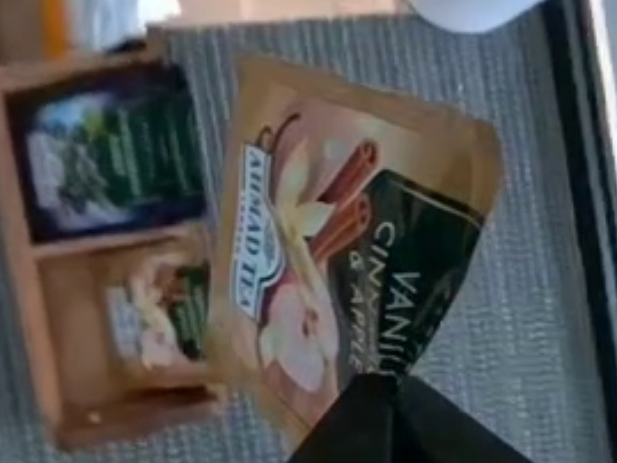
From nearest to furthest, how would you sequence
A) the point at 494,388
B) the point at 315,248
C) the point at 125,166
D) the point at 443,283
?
the point at 443,283 < the point at 315,248 < the point at 125,166 < the point at 494,388

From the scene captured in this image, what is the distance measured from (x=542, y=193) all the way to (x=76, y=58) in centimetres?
27.0

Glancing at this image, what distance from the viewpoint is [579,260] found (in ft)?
1.47

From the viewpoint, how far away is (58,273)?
0.33 m

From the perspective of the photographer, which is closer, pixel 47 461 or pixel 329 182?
pixel 329 182

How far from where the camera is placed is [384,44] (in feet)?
1.37

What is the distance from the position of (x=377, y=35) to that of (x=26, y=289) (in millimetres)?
230

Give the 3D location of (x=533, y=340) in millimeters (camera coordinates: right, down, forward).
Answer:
(133, 64, 435)

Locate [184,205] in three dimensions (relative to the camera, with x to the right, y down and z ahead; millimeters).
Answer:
(-52, -11, 317)

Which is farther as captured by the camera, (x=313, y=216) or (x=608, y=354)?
(x=608, y=354)

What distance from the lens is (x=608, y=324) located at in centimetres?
43.7

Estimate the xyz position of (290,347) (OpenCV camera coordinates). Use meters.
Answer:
(-0.003, 0.021, 0.134)

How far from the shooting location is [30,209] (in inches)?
12.81

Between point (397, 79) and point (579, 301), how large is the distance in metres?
0.17

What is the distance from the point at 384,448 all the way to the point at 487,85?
385 millimetres

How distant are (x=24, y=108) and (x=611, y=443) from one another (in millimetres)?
377

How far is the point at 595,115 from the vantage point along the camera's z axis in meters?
0.44

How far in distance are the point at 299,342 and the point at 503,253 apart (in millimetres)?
323

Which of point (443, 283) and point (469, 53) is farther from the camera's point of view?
point (469, 53)

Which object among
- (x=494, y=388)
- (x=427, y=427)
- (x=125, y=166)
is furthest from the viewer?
(x=494, y=388)

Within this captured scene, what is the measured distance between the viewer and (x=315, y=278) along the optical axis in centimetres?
12.6

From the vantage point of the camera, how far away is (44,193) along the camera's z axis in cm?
33.2

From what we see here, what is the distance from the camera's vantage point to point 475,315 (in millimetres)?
426
